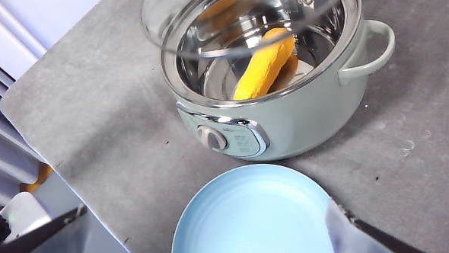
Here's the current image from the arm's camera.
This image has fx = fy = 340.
> What is the lateral distance, with direction, from the gripper tips to the yellow corn at <265, 65>? Measure in cm.
right 6.9
> How far must you still advance to be level with the yellow corn at <265, 65>? Measure in cm.
32.0
> Which direction along the image's vertical axis must the gripper shift to point at the yellow corn at <265, 65>?
up
